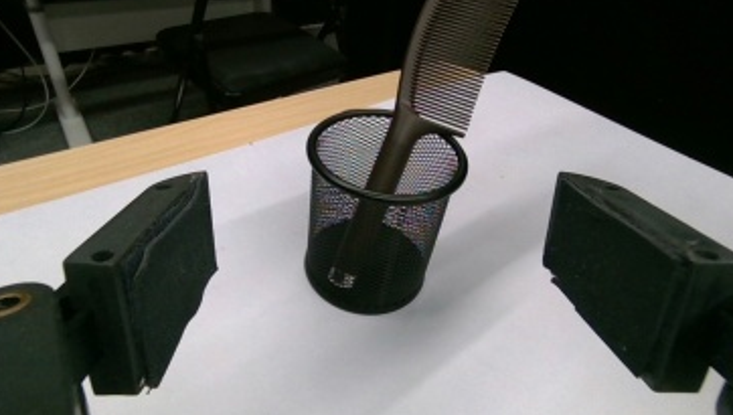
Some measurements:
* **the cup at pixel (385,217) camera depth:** 228 mm
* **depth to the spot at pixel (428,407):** 240 mm
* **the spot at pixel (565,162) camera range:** 447 mm
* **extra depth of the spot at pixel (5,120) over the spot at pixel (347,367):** 1146 mm
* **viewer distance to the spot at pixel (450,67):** 262 mm
